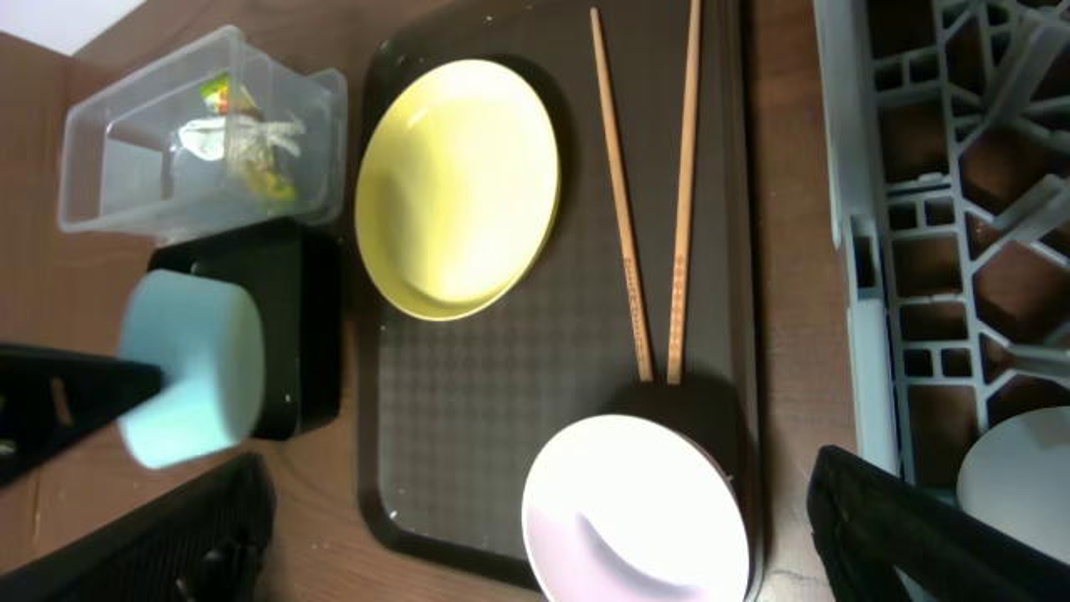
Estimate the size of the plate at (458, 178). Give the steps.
Physical size: about 18.0 cm
Edges: (458, 62), (458, 316)
Apparent size = 316 - 62 = 254 px
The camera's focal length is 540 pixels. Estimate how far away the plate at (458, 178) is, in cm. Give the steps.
Depth = focal length * physical size / apparent size = 540 * 18.0 / 254 = 38.3 cm
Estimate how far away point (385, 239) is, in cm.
42.9
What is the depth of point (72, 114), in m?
0.560
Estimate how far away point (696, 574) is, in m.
0.289
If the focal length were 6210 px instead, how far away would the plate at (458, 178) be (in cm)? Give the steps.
Depth = focal length * physical size / apparent size = 6210 * 18.0 / 254 = 440.1 cm
